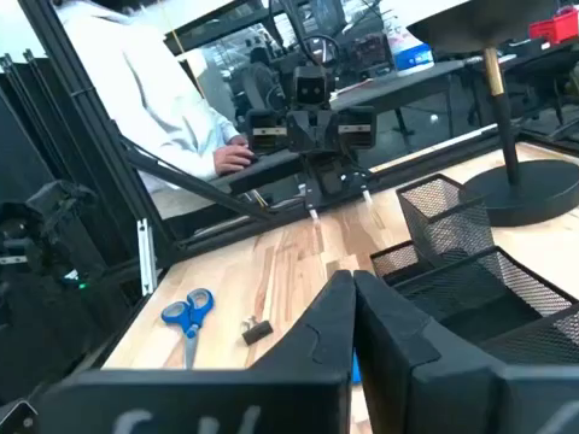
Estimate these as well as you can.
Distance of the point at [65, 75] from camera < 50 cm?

nope

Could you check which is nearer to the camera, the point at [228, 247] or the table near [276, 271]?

the table near [276, 271]

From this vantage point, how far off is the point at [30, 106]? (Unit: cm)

252.7 cm

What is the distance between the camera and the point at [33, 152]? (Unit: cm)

244.9 cm

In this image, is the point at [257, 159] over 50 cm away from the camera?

yep

